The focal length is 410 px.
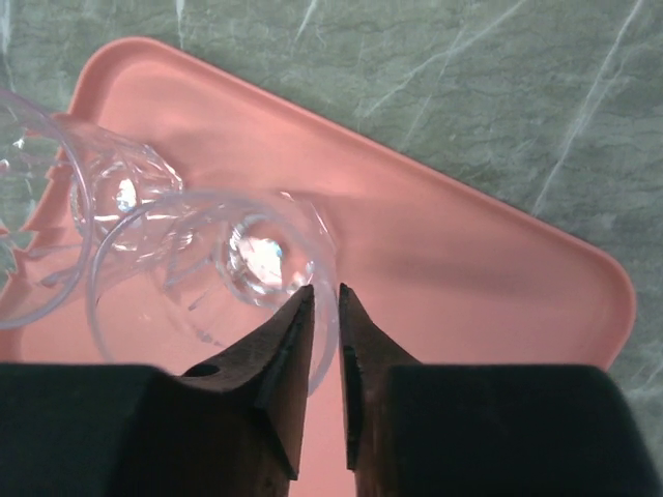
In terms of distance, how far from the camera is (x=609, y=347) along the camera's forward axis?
0.206 meters

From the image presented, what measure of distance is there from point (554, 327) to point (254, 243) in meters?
0.164

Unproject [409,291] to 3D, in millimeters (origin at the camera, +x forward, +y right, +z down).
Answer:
(217, 37, 24)

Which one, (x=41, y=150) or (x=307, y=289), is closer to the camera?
(x=307, y=289)

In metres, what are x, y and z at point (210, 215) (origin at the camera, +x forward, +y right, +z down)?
(0.219, -0.069, -0.016)

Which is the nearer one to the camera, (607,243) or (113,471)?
(113,471)

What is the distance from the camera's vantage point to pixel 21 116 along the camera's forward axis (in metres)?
0.224

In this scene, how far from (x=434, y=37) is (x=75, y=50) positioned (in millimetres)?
192

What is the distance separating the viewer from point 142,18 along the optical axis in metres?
0.214

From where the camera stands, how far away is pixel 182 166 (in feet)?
0.718

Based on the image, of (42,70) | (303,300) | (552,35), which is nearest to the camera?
(303,300)

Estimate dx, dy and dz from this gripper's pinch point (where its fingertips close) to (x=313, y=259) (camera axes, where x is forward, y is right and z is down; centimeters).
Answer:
(6.7, -0.8, -1.2)

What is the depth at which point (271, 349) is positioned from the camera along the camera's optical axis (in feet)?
0.288

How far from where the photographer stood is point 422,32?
0.203 m

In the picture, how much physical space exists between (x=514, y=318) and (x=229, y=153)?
174 millimetres

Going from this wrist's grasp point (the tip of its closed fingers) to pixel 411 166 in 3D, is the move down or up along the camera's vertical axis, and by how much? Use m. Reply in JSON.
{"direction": "up", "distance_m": 0.058}

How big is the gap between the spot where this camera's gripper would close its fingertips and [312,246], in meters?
0.069

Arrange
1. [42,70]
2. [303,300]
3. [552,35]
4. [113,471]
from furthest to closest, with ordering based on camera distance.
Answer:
[42,70] → [552,35] → [303,300] → [113,471]

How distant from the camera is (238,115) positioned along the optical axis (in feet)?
0.695

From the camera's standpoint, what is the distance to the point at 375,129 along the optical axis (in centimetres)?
21.1

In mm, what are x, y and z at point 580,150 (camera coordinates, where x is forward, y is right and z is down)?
(204, 122, -48)

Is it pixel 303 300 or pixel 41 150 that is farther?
pixel 41 150

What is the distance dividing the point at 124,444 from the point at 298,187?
0.190 meters

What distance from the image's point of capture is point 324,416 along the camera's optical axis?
0.231 meters

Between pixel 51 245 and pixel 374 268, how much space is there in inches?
7.28

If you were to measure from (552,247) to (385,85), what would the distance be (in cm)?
11.9

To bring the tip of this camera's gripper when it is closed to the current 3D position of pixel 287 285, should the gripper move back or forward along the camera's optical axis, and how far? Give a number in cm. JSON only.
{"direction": "forward", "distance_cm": 7.0}
